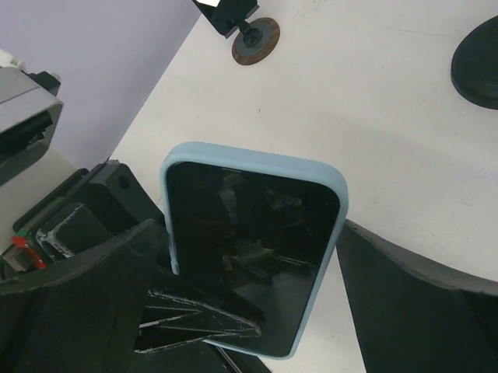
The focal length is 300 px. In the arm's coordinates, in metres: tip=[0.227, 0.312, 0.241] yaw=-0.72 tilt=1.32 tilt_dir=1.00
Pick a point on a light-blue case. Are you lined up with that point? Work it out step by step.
Light-blue case: pixel (253, 249)
Where the gripper would land if lowered vertically: (247, 226)
Offset right in the image ≈ 0.006 m
Offset up in the image ≈ -0.012 m
Image right, in the arm's axes = (cos(yaw), sin(yaw)) = (cos(-0.72), sin(-0.72)) = (0.752, -0.659)
Image up, in the arm's axes = (-sin(yaw), cos(yaw)) = (0.659, 0.752)
Move = offset right * image right + offset up * image up = 0.006 * (0.752, -0.659) + (-0.012) * (0.659, 0.752) = (-0.003, -0.013) m
Target = tip + move = (0.227, 0.312) + (-0.003, -0.013) = (0.224, 0.299) m
Length of the move = sqrt((-0.003)^2 + (-0.013)^2) = 0.013 m
Lined up (within 0.02 m)? 0.013 < 0.02, so yes
